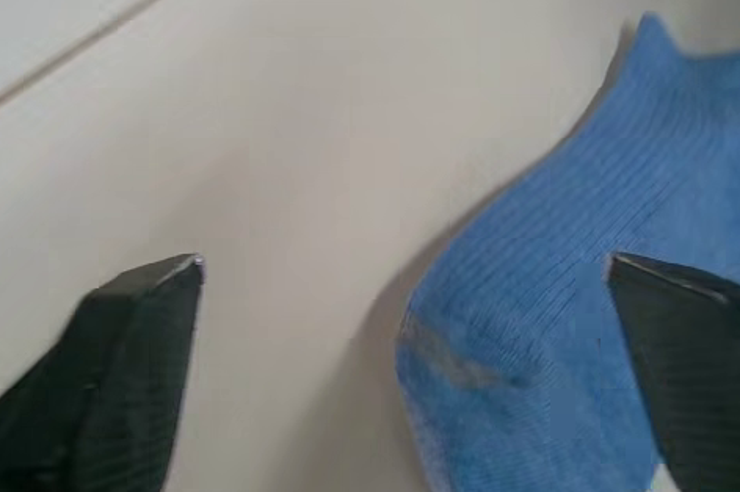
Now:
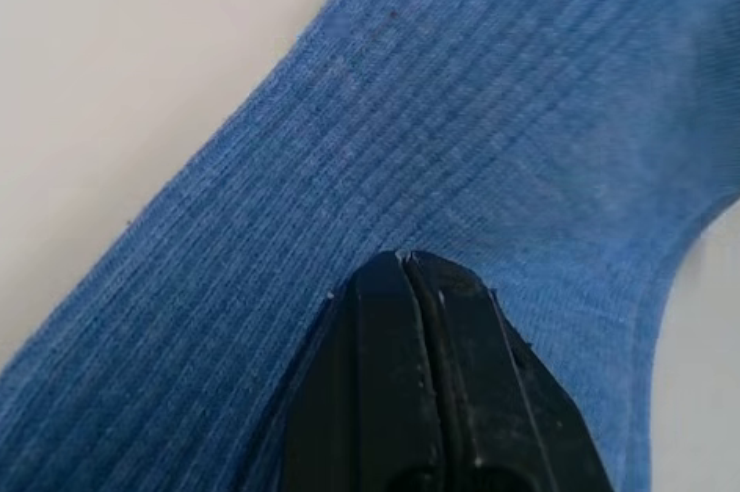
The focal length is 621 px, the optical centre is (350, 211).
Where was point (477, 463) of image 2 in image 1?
on the gripper
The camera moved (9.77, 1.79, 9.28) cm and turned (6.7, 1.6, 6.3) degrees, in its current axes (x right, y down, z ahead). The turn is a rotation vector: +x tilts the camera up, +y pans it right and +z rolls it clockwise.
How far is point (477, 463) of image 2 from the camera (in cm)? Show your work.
Same point in image 1: it moves with the camera, so can't triangulate
Depth by eye: about 5.6 cm
